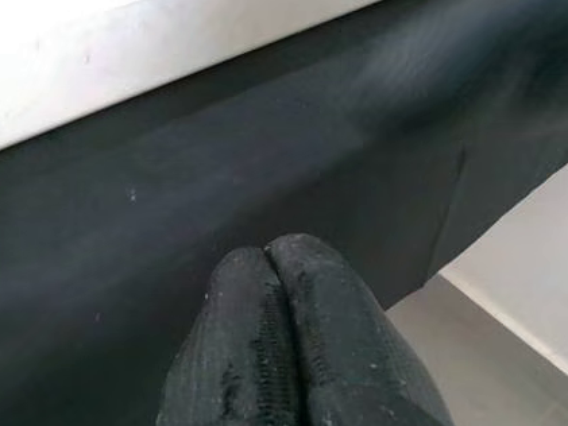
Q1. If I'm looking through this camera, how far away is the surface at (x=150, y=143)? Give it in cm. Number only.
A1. 18.7

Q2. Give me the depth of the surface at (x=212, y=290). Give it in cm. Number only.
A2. 8.4

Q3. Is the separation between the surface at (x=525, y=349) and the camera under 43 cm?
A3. No.

